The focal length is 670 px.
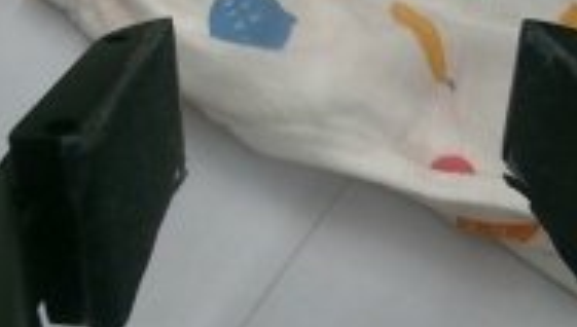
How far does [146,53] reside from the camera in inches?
3.90

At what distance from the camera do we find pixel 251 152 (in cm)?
21.7

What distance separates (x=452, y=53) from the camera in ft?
0.78

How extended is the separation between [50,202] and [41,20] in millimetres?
162

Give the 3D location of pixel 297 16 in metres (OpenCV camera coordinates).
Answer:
(0.003, -0.047, 0.211)

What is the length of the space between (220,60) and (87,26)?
0.173 ft

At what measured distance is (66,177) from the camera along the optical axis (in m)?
0.08

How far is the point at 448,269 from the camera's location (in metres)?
0.21

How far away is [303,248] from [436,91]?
0.07 metres

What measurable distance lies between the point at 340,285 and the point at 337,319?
1.1cm

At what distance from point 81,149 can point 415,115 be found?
0.16 metres

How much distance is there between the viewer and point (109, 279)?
86 millimetres

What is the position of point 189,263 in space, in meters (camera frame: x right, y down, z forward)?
(-0.028, 0.029, 0.194)

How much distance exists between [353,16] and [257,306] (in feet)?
0.33

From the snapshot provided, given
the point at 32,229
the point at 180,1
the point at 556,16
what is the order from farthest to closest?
the point at 556,16
the point at 180,1
the point at 32,229

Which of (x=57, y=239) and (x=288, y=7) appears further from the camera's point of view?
(x=288, y=7)

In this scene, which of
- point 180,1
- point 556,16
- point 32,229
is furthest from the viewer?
point 556,16

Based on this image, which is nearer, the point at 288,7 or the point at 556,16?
the point at 288,7

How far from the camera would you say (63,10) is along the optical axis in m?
0.23

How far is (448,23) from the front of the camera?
248 millimetres

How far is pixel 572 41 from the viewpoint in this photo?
0.10m

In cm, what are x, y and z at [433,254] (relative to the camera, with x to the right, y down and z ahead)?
(4.6, 2.9, 21.5)

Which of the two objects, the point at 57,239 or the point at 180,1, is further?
the point at 180,1
